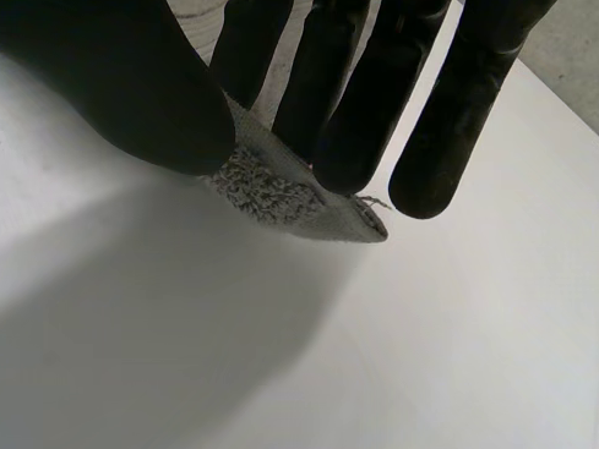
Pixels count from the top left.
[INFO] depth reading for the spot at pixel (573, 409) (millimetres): 261
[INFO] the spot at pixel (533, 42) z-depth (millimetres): 597
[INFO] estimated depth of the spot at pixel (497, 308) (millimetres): 263
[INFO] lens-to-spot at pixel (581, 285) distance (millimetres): 330
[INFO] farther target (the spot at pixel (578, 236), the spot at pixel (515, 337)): spot at pixel (578, 236)
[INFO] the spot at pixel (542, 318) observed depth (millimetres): 283
